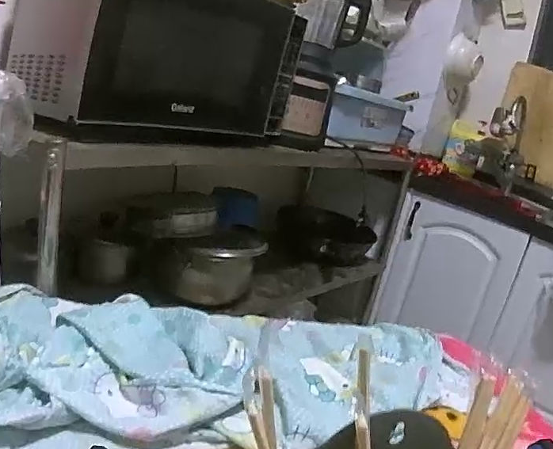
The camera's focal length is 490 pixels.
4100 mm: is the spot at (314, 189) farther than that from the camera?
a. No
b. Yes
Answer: a.
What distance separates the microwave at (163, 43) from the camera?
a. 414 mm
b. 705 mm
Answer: b.
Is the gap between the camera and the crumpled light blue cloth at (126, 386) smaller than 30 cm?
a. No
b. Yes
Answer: a.
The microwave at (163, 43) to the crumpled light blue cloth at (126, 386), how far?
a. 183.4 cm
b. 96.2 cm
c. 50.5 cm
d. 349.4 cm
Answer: c.
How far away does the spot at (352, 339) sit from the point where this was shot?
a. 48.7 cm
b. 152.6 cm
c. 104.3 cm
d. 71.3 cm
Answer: d.
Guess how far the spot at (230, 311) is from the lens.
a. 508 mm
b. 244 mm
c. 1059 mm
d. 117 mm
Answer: c.
